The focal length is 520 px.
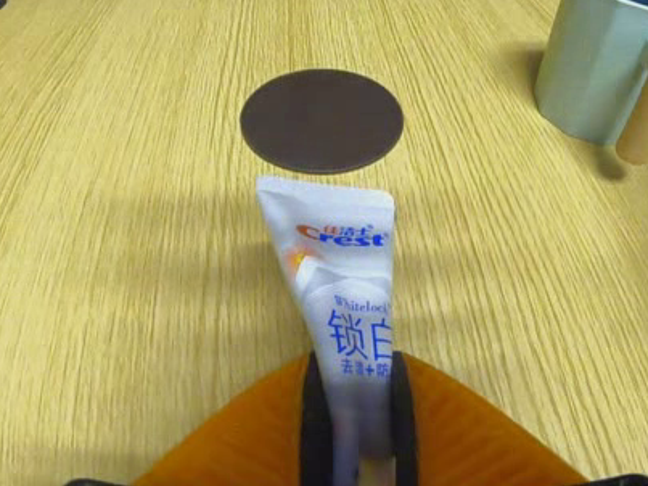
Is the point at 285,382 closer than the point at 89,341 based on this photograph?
Yes

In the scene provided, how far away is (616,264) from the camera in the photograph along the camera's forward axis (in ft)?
0.73

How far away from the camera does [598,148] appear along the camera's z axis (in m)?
0.27

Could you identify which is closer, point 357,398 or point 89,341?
point 357,398

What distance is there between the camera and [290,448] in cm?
10.0

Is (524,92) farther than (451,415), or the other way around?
(524,92)

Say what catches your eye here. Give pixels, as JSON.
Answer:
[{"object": "dark round coaster", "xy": [322, 121]}, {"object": "toothpaste", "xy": [340, 271]}]

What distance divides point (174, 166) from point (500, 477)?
236 mm

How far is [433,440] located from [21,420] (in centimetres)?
17.8

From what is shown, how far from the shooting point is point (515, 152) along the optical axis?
0.27 metres

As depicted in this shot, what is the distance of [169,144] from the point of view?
279 millimetres

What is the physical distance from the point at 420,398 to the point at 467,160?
0.599ft

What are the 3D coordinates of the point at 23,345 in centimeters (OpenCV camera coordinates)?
(-13.5, 6.0, 20.2)

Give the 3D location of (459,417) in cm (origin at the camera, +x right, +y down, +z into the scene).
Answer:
(3.0, 4.7, 11.0)

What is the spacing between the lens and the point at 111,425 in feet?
0.61

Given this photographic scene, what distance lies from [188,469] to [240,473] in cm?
1.0

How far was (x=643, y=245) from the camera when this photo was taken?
23.0 centimetres

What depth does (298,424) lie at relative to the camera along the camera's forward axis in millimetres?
110
